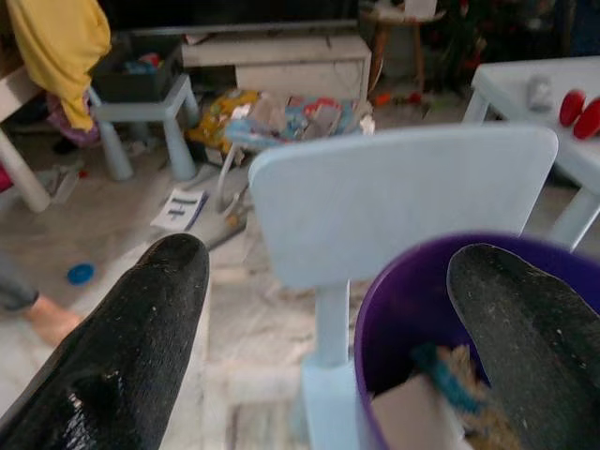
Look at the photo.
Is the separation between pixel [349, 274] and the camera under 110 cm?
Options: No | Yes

Yes

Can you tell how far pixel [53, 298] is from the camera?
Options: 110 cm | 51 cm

110 cm

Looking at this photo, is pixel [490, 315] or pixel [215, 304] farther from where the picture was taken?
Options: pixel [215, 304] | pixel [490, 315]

pixel [215, 304]

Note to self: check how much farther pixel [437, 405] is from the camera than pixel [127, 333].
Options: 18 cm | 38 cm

38 cm

